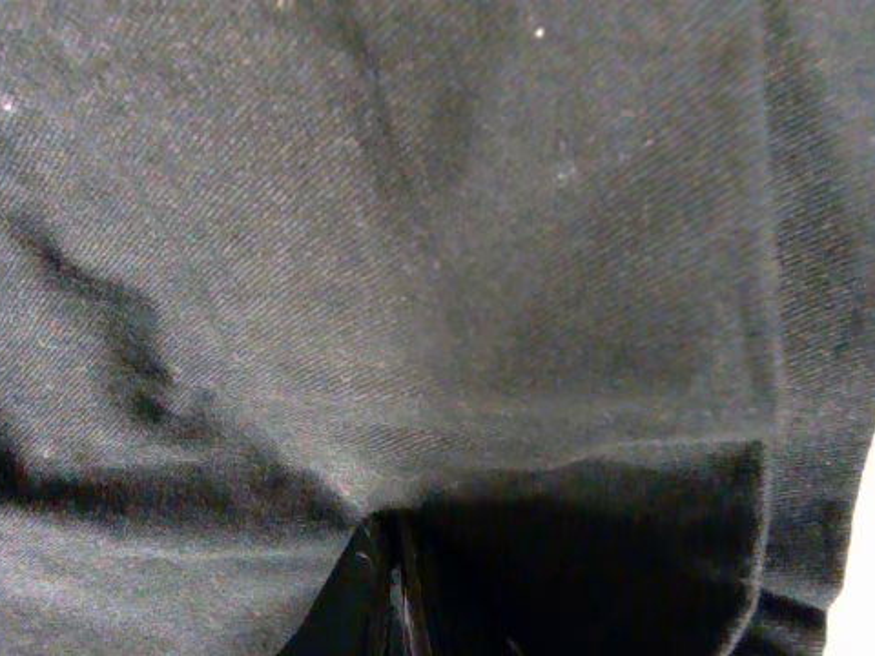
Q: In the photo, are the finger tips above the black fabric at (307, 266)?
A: no
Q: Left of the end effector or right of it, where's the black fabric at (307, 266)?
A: left
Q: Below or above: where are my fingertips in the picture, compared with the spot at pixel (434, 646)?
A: above
